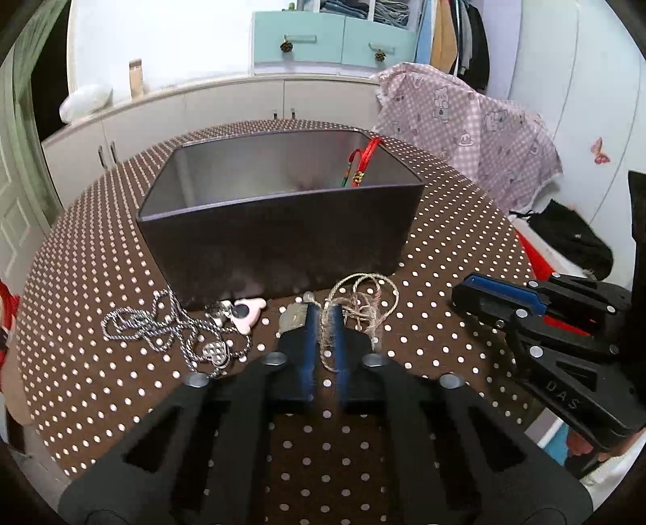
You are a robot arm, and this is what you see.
**Question:** please estimate depth for the point at (214, 332)
**Answer:** 11.7 cm

**Question:** Length of the straight line joining the point at (260, 51) and the point at (133, 124)?
**Answer:** 55.3 cm

**Question:** Estimate how far from the lens the point at (189, 55) is.
**Answer:** 82.5 cm

**Question:** What is the depth value of the point at (133, 124)?
**Answer:** 63.6 cm

**Question:** Say the depth of the point at (290, 68).
**Answer:** 79.9 cm

**Question:** The point at (533, 272) is how far from the camera?
**Answer:** 17.3 cm

